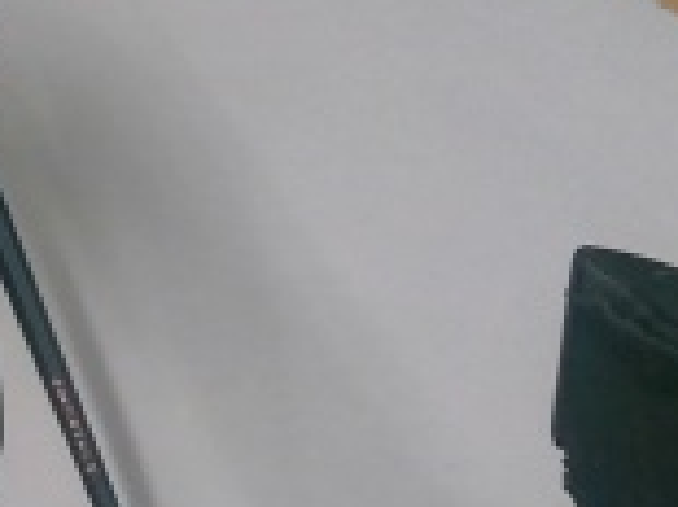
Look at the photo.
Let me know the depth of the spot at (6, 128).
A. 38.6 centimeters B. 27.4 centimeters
A
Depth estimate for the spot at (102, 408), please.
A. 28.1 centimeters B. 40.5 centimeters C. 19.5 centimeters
A
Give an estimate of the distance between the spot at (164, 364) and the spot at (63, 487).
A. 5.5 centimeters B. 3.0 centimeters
A
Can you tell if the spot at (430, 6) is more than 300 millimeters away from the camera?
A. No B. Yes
B
